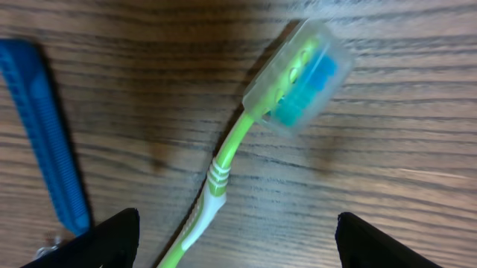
Which ways, and how much each, should the gripper shift so its fingertips land on the dark blue ribbed handle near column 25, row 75? Answer in a sentence.
Move the gripper 0.074 m left, 0.054 m up and 0.014 m forward.
